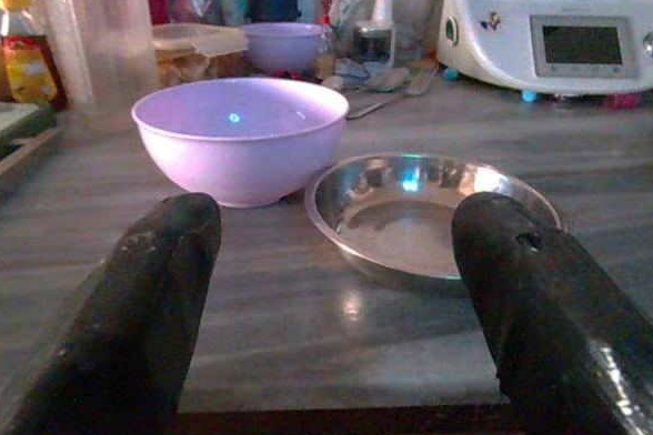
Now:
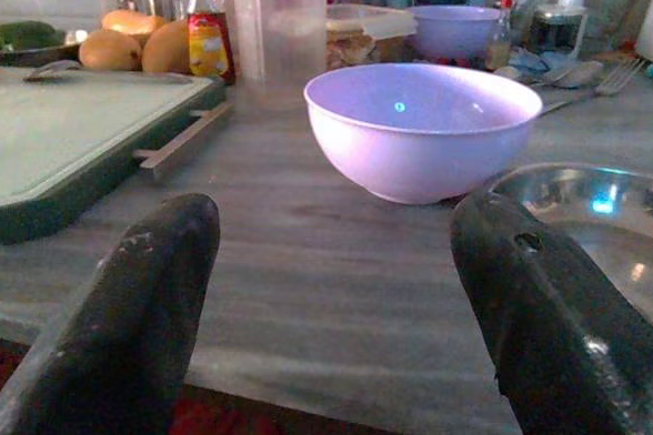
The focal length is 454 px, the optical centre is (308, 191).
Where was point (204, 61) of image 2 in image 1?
[27, 86]
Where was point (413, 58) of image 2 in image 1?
[250, 72]
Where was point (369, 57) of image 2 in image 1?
[206, 73]
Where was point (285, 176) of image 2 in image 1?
[122, 196]
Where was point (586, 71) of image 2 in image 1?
[397, 76]
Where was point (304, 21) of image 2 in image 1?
[130, 42]
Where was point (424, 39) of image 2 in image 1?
[257, 54]
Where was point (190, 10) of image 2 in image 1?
[3, 32]
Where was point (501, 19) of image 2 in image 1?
[323, 34]
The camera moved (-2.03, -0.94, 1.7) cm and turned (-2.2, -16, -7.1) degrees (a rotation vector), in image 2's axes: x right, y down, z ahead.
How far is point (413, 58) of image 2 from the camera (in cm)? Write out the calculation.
In image 1: (250, 72)
Lens distortion: small
Corrected for the turn = (250, 72) rotated by (2.2, 16, 7.1) degrees = (394, 54)
Shift in x = 394 - 413 = -19 px
Pixels from centre = 394 - 308 = 86 px
Depth = (focal length × move right - pixels from centre × move ahead) / shift = (454 × (-2.03) - 86 × 1.7) / (-19) = (-921.62 - 146.2) / (-19) = -1067.82 / (-19) = 56.2 cm
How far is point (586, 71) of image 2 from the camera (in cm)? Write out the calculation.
In image 1: (397, 76)
Lens distortion: small
Corrected for the turn = (397, 76) rotated by (2.2, 16, 7.1) degrees = (559, 66)
Shift in x = 559 - 586 = -27 px
Pixels from centre = 559 - 308 = 251 px
Depth = (focal length × move right - pixels from centre × move ahead) / shift = (454 × (-2.03) - 251 × 1.7) / (-27) = (-921.62 - 426.7) / (-27) = -1348.32 / (-27) = 49.9 cm
